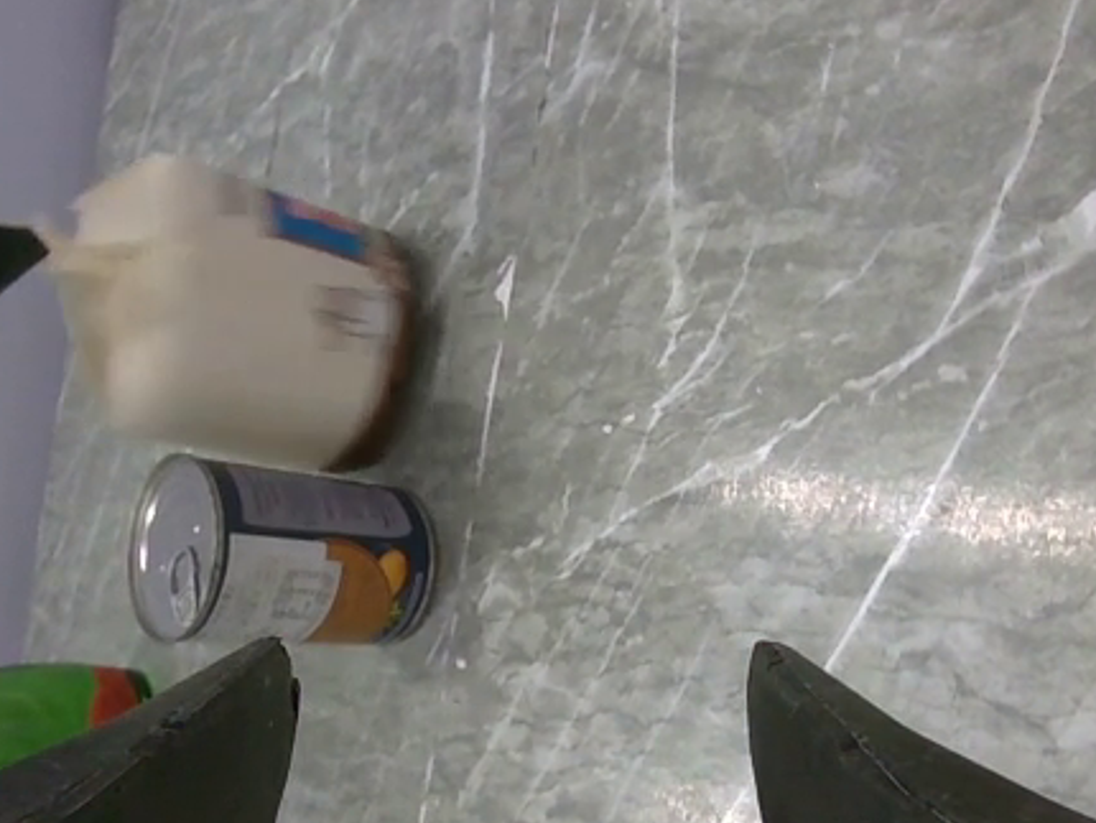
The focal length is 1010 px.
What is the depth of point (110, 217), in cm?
38.4
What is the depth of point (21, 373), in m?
0.788
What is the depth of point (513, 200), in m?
0.433
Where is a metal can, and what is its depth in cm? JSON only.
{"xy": [245, 551], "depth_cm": 37.4}
